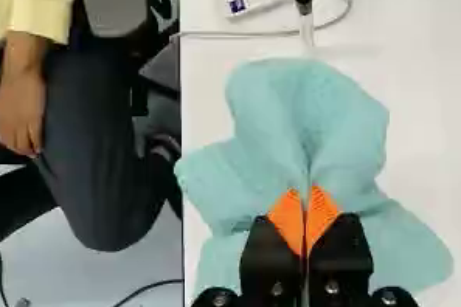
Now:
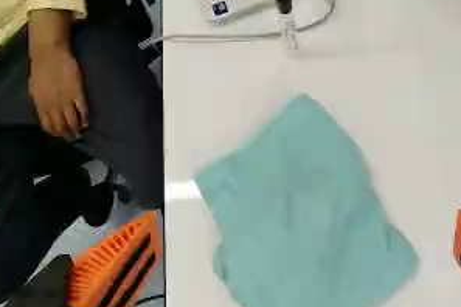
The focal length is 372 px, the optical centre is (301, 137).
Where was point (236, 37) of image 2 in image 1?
[253, 35]
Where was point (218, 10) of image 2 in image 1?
[235, 7]
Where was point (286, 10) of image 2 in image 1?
[306, 11]
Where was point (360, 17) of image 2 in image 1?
[377, 16]
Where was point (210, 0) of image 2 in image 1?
out of view
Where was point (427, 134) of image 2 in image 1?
[441, 134]
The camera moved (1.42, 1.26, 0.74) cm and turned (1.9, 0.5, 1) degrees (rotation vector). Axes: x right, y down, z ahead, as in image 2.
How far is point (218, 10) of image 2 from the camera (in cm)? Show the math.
Same point in image 1: (235, 7)
Lens distortion: small
With the camera's turn undone = (235, 7) rotated by (-1.9, -0.5, -1) degrees = (230, 22)
Disparity in x = 230 - 218 = 12 px
Pixels from centre = 230 - 301 = -71 px
Depth = (focal length · move right - pixels from centre · move ahead) / disparity = (372 · 1.42 - (-71) · 0.74) / 12 = (528.24 - (-52.54)) / 12 = 580.78 / 12 = 48.4 cm
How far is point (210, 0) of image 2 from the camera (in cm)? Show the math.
Same point in image 1: out of view, so can't triangulate
Depth ≈ 49.1 cm
